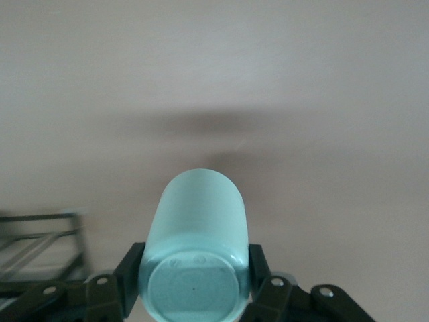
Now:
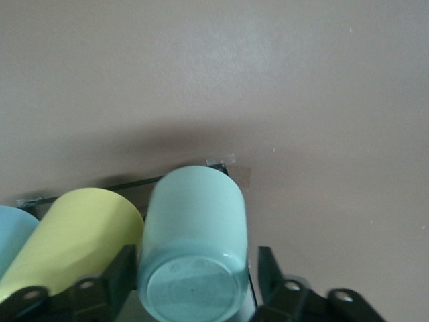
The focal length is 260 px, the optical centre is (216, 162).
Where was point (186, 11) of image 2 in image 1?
[46, 105]
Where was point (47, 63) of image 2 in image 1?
out of view
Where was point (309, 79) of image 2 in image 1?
[139, 163]
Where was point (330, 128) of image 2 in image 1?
[157, 200]
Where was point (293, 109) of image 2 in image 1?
[127, 182]
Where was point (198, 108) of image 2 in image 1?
[55, 172]
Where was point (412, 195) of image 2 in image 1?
hidden
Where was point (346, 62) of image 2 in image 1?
[168, 154]
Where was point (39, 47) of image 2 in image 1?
out of view
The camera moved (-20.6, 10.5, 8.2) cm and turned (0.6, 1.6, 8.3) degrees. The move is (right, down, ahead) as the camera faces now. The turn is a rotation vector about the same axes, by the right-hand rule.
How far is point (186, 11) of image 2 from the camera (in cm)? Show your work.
Same point in image 1: (46, 105)
Lens distortion: small
With the camera's turn undone = (46, 105) rotated by (-0.6, -1.6, -8.3) degrees = (29, 133)
Shift in x = 29 - 186 = -157 px
Pixels from centre = 29 - 216 = -187 px
Depth = (focal length * move right - pixels from centre * move ahead) / shift = (260 * (-20.6) - (-187) * 8.2) / (-157) = (-5356 - (-1533.4)) / (-157) = -3822.6 / (-157) = 24.3 cm
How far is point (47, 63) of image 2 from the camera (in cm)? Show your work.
Same point in image 1: out of view, so can't triangulate
Estimated depth ≈ 24.7 cm
